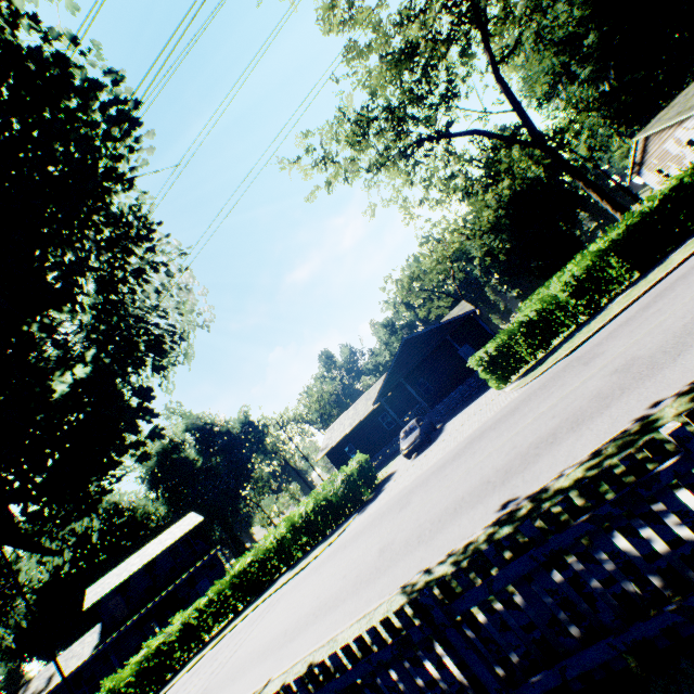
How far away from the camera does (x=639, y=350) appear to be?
8352 millimetres

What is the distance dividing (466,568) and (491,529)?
86 centimetres

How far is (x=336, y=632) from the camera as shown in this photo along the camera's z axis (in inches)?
295

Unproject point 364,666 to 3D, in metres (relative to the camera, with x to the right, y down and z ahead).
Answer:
(0.18, 3.20, 3.48)

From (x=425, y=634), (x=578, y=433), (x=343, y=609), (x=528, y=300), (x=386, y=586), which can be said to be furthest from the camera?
(x=528, y=300)

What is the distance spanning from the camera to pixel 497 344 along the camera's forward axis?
57.5ft

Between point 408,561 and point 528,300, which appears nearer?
point 408,561

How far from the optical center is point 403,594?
6.60m

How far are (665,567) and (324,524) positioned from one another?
68.4ft

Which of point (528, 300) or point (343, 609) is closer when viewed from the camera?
point (343, 609)

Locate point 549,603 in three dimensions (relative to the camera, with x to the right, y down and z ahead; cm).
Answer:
(222, 282, 381)

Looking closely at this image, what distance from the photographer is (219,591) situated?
71.2ft

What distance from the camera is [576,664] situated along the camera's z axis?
283 cm

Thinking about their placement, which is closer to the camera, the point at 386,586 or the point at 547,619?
the point at 547,619

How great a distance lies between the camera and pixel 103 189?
9.93m

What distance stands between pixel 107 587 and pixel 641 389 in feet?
145

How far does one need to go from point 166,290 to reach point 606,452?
11.6 meters

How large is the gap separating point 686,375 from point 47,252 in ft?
47.2

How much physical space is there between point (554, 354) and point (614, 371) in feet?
23.5

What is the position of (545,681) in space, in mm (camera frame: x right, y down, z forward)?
(1669, 2806, 2910)

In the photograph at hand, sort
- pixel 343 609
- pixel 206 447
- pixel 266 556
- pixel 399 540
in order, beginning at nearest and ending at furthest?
pixel 343 609
pixel 399 540
pixel 266 556
pixel 206 447

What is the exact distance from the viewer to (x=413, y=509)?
11.6 m

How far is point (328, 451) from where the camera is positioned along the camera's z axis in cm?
3481
